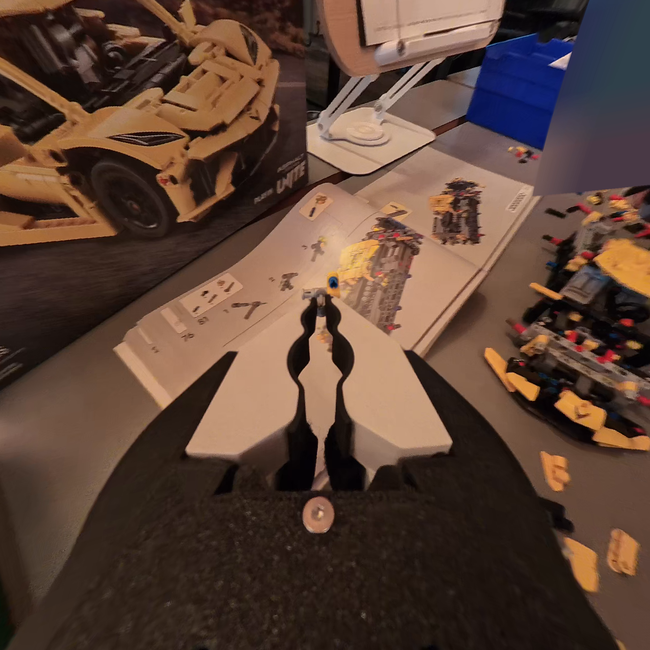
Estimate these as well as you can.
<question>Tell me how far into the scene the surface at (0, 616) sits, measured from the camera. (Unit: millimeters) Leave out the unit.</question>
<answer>132</answer>
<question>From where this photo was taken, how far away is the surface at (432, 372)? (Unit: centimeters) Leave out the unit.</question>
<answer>8.7</answer>
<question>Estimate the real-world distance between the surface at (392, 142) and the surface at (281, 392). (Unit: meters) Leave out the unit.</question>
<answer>0.512</answer>
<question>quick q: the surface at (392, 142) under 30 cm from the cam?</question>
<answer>no</answer>
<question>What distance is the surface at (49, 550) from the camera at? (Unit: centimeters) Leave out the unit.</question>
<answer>15.0</answer>
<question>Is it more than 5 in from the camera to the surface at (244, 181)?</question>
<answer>yes</answer>
